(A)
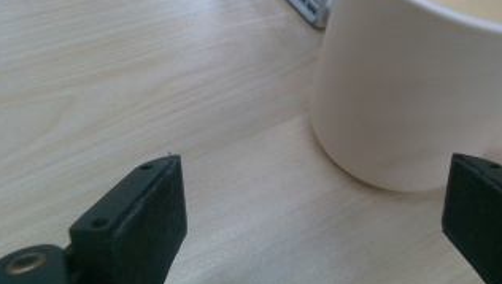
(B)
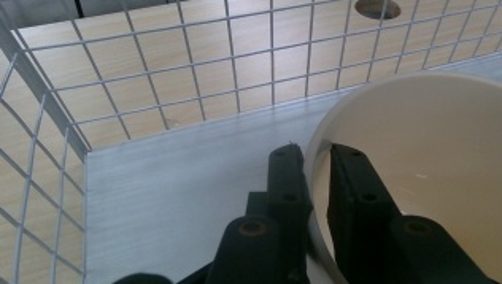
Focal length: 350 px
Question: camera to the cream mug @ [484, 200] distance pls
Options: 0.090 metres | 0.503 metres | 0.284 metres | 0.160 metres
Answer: 0.160 metres

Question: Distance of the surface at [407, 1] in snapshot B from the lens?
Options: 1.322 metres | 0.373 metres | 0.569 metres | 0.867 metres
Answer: 0.373 metres

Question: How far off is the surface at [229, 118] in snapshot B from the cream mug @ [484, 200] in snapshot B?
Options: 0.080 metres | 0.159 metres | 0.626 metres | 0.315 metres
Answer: 0.159 metres

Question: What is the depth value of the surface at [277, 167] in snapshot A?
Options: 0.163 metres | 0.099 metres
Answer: 0.163 metres

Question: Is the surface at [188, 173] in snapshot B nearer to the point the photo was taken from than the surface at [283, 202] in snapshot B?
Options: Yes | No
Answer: No

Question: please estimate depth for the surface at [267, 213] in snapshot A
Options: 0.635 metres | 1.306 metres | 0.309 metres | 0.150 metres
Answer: 0.150 metres

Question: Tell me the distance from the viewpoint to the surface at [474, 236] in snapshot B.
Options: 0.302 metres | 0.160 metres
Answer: 0.160 metres

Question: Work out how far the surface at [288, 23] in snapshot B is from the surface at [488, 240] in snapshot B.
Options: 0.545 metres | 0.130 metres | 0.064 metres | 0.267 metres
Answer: 0.267 metres

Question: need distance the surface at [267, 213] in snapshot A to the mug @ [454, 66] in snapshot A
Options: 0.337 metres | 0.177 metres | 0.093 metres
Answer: 0.093 metres

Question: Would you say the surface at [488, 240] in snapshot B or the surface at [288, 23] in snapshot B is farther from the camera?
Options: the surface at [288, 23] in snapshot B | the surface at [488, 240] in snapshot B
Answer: the surface at [288, 23] in snapshot B

